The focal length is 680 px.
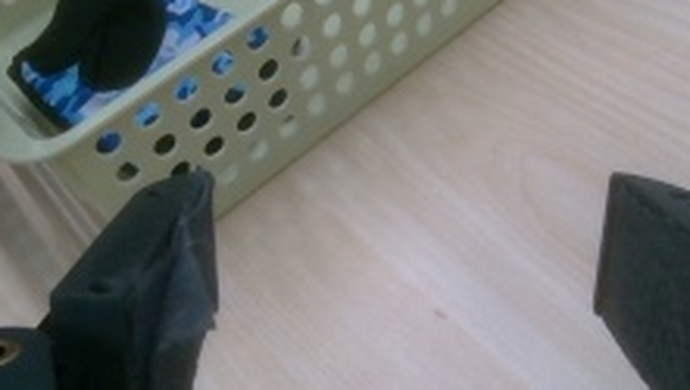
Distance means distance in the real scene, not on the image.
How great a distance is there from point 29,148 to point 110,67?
112 millimetres

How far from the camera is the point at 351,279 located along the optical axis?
0.812 feet

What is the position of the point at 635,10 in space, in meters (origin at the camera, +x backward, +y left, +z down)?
(-0.297, -0.129, -0.082)

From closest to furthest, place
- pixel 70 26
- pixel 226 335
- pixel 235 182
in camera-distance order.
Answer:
pixel 226 335 → pixel 235 182 → pixel 70 26

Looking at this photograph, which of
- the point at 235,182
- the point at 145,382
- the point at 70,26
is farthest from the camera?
the point at 70,26

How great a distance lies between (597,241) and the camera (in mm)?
238

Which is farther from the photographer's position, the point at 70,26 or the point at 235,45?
the point at 70,26

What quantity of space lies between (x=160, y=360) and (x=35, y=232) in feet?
0.785

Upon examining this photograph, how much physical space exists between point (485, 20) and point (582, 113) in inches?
2.70

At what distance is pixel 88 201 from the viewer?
22.4 cm

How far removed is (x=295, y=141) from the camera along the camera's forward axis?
27.3 centimetres

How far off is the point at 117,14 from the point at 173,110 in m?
0.114

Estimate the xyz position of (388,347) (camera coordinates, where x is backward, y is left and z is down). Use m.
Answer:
(-0.230, -0.015, 0.051)

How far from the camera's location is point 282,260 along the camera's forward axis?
0.844 ft

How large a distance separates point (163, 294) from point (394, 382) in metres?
0.159

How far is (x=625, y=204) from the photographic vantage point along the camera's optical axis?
0.093m

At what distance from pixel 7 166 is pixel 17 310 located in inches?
3.10

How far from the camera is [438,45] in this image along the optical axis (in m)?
0.298

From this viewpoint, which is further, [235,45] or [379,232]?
[379,232]

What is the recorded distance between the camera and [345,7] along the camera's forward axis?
24.4 centimetres

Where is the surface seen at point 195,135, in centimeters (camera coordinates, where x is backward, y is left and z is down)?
(-23.4, 5.2, -2.1)

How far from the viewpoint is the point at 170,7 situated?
30.6 cm

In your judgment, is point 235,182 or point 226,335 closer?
point 226,335
